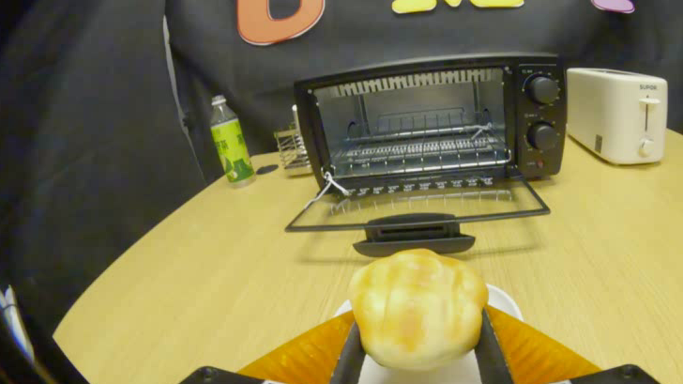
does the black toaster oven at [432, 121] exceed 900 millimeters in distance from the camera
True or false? false
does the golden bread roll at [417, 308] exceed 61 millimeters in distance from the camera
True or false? true
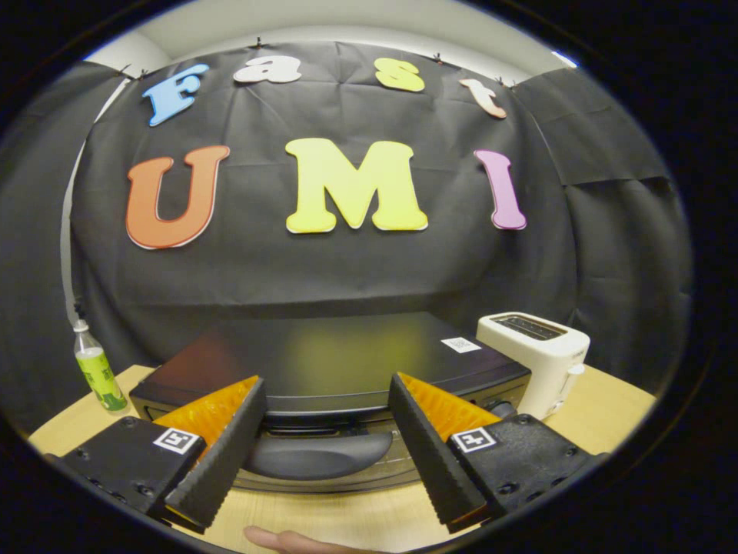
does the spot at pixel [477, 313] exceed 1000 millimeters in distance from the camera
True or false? false
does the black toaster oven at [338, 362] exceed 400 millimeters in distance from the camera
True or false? false
